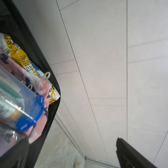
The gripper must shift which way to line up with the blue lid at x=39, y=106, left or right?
Left, as far as I can tell.

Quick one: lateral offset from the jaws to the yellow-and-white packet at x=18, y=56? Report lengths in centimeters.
Roughly 12.2 cm to the left for the yellow-and-white packet at x=18, y=56.

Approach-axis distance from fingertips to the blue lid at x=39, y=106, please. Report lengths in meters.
The blue lid at x=39, y=106 is 0.127 m ahead.

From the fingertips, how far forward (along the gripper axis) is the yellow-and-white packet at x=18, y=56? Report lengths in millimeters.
163 mm forward.

